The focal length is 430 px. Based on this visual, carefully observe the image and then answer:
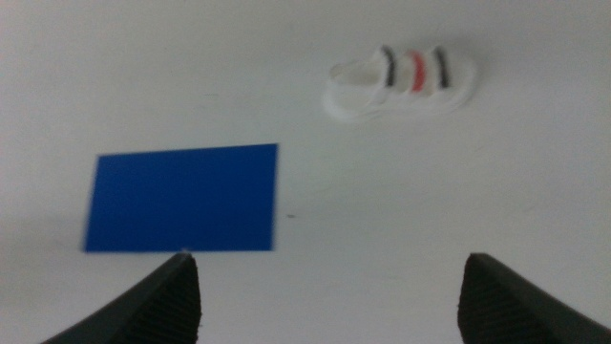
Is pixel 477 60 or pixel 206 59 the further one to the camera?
pixel 206 59

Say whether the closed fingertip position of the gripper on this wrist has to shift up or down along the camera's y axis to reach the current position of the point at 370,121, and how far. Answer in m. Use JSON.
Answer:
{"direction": "up", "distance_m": 0.080}

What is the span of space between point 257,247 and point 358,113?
0.498 feet

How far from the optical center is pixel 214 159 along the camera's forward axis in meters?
0.42

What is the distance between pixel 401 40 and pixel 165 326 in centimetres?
39.1

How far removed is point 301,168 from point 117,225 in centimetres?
18.7

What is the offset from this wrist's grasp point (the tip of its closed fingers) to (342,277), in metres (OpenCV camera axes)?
(0.027, 0.051, 0.229)

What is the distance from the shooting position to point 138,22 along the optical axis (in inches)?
20.93

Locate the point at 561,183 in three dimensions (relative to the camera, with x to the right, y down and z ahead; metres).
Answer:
(0.203, 0.008, 0.334)

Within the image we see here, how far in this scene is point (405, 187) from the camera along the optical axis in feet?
1.19

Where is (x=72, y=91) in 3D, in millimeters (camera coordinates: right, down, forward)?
(-267, -97, 510)

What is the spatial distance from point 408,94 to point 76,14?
455 mm

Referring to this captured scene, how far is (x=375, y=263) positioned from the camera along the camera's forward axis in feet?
1.14

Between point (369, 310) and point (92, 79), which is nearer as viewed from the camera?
point (369, 310)

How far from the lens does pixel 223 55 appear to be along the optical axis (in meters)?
0.47

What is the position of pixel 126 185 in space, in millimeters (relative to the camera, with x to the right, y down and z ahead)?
(-174, 12, 435)

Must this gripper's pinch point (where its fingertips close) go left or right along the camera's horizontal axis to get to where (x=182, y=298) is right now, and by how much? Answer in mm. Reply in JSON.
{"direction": "left", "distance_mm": 35}

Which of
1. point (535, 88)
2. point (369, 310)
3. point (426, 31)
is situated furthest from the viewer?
point (426, 31)

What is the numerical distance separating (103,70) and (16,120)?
11.9cm

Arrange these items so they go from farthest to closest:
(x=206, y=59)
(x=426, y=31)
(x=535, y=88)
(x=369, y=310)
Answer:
(x=206, y=59), (x=426, y=31), (x=535, y=88), (x=369, y=310)

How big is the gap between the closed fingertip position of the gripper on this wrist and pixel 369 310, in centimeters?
23.2

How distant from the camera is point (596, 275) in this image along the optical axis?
0.30 meters

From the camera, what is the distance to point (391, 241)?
34.9 cm

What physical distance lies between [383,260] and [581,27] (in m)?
0.28

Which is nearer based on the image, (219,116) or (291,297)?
(291,297)

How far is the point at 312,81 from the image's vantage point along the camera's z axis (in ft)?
1.42

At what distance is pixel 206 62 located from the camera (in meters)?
0.48
